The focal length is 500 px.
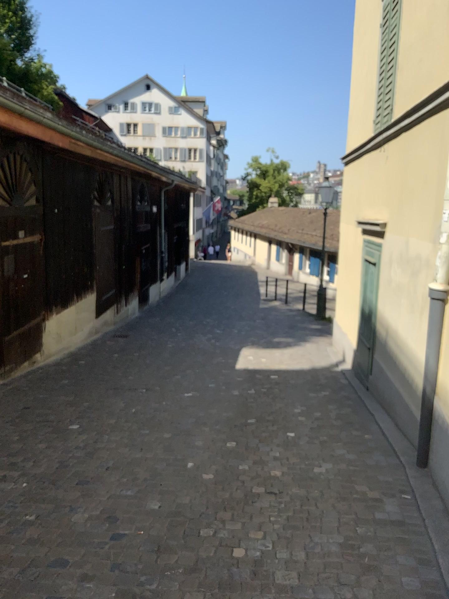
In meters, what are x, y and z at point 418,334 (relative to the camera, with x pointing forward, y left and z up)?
(4.11, -1.58, -0.30)

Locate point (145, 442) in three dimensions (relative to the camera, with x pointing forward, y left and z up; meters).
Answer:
(4.48, 0.72, -1.29)

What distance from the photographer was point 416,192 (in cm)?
447

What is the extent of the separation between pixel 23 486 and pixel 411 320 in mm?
3317

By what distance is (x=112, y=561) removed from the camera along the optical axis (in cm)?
260

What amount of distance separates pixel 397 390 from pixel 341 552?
2239mm

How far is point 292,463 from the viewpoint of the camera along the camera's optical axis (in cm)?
398

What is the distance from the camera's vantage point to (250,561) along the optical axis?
262cm

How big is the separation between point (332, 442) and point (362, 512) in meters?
1.34

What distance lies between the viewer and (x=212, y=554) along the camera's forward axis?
8.81 feet

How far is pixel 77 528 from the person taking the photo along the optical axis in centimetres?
293

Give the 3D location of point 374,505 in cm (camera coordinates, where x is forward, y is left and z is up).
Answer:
(323, -95, -133)

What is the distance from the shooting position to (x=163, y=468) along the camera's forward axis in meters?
3.90

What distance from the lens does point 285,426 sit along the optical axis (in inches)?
195

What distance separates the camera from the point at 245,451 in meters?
4.26
